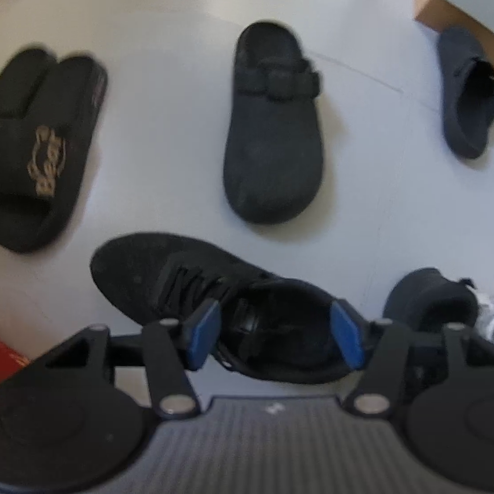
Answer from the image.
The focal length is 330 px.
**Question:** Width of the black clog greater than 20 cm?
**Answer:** No.

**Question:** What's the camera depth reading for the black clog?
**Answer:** Estimated at 36.6 cm.

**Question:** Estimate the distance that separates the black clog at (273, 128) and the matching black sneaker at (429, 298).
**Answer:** 25.9 cm or so.

